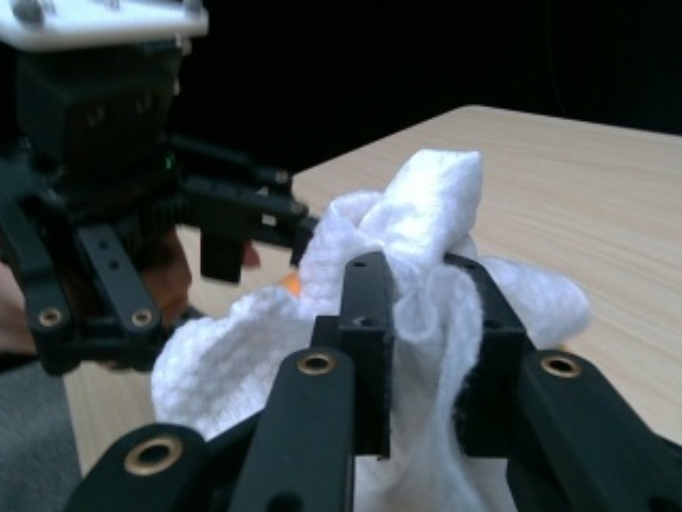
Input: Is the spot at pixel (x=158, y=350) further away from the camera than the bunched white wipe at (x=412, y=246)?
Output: Yes.
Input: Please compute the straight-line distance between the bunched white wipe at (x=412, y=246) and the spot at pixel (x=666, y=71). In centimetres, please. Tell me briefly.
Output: About 175cm apart.
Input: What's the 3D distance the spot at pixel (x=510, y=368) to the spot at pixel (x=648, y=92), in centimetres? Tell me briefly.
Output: Best guess: 176cm.
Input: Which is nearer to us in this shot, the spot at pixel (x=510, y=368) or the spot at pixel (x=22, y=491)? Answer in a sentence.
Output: The spot at pixel (x=510, y=368) is closer.
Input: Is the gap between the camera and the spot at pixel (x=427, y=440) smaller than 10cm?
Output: Yes.
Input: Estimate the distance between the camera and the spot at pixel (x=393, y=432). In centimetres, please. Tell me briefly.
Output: About 8cm from the camera.
